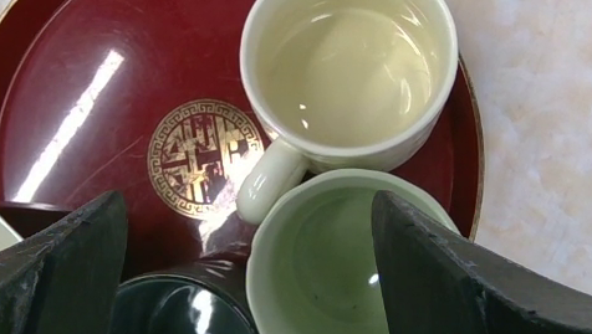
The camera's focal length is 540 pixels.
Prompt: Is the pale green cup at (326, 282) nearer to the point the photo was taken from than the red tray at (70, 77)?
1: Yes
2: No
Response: 1

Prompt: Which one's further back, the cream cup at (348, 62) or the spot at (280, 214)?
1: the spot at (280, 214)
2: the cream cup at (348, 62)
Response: 2

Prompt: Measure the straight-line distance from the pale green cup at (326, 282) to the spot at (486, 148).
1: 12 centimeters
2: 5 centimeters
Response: 1

